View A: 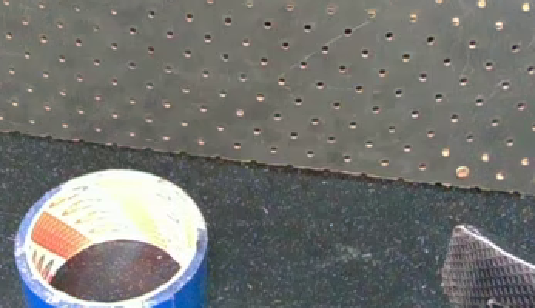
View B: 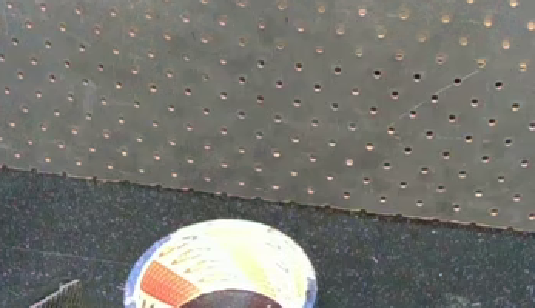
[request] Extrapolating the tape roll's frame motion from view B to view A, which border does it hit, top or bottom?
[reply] top
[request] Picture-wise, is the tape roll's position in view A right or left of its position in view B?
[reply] left
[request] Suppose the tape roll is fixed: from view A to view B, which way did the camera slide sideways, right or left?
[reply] left
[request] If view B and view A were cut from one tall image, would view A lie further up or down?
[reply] down
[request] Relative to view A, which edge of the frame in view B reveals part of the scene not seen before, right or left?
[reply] left
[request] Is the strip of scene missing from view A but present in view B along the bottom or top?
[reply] top
